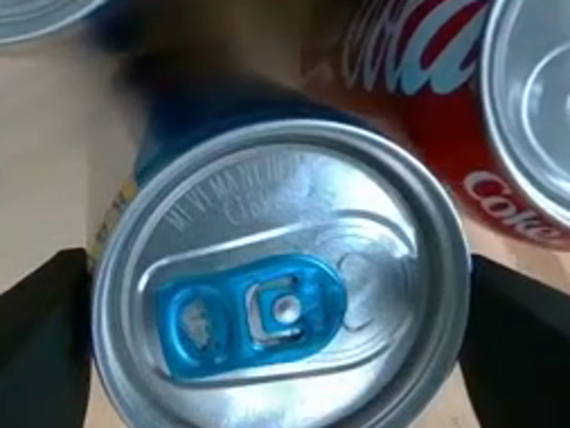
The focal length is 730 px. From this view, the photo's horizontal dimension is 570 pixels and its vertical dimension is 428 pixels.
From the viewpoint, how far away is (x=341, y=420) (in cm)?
10.5

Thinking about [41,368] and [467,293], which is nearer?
[41,368]

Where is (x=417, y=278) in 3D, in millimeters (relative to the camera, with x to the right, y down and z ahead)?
(18, 9, 103)

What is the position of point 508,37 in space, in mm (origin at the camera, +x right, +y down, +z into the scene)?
(33, -27, 110)

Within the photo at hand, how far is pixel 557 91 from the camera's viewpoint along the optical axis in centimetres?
11.3

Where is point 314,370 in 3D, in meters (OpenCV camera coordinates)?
(0.004, 0.021, 0.103)

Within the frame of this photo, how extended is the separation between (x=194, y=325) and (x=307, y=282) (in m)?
0.016

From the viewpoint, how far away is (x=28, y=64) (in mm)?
216

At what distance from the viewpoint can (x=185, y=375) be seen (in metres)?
0.096

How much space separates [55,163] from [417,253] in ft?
0.495

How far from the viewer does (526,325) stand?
8.8cm

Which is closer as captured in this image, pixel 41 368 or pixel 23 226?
pixel 41 368

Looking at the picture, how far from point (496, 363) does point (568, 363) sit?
0.016 meters

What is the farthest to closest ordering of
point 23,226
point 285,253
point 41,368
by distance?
point 23,226, point 285,253, point 41,368

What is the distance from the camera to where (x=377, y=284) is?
0.335 feet

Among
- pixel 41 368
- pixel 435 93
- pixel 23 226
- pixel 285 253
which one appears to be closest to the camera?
pixel 41 368

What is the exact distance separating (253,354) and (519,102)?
0.182 ft

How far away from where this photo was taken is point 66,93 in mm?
219

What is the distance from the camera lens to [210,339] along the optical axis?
97mm

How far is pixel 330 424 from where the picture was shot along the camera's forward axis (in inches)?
4.12

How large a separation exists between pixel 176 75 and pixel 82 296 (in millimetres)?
143

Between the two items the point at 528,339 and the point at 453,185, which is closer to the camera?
the point at 528,339
